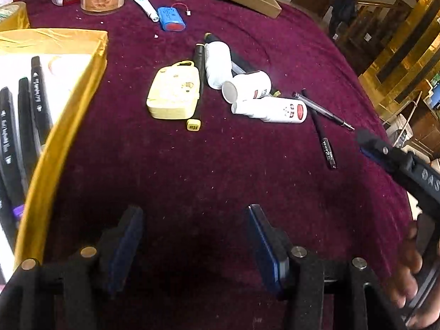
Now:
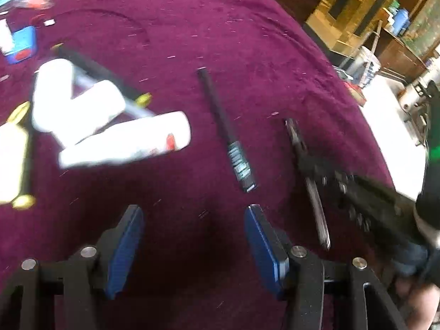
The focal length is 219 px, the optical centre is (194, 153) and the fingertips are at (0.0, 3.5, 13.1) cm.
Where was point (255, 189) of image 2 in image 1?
[336, 169]
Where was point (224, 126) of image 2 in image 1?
[318, 127]
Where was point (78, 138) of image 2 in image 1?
[243, 98]
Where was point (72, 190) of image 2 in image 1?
[233, 130]
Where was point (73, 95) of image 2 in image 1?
[232, 74]
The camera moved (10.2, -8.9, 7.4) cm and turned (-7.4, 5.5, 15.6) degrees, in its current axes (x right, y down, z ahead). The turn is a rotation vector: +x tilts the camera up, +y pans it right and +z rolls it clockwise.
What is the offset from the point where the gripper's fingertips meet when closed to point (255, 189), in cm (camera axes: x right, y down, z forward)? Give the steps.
In image 1: (336, 169)
Lens distortion: large, but it has little effect on this depth
Corrected for the turn = (336, 169) rotated by (7.4, -5.5, -15.6) degrees = (305, 107)
Shift in y = 107 − 189 = -82 px
Pixels from centre = 107 − 153 = -46 px
Depth = (focal length × move down − pixels from centre × move ahead) ÷ shift = (219 × (-8.9) − (-46) × 7.4) ÷ (-82) = (-1949.1 − (-340.4)) ÷ (-82) = -1608.7 ÷ (-82) = 19.6 cm
Right of the camera ≈ 5.7 cm
Down from the camera ≈ 3.3 cm
From the fingertips = (right, down, depth) − fingertips = (5.7, 3.3, 19.6) − (0.0, 3.5, 13.1) = (5.7, -0.2, 6.5) cm
Between the fingers? no
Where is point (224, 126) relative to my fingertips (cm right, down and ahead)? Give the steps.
In image 1: (318, 127)
Lens distortion: too large to triangulate
Depth by eye ≈ 20.6 cm
Right of the camera = (x − centre x) × depth ÷ focal length = (224 − 194) × 20.6 ÷ 219 = 2.8 cm
Down from the camera = (y − centre y) × depth ÷ focal length = (126 − 153) × 20.6 ÷ 219 = -2.5 cm
From the fingertips = (right, down, depth) − fingertips = (2.8, -2.5, 20.6) − (0.0, 3.5, 13.1) = (2.8, -6.0, 7.5) cm
Between the fingers? no
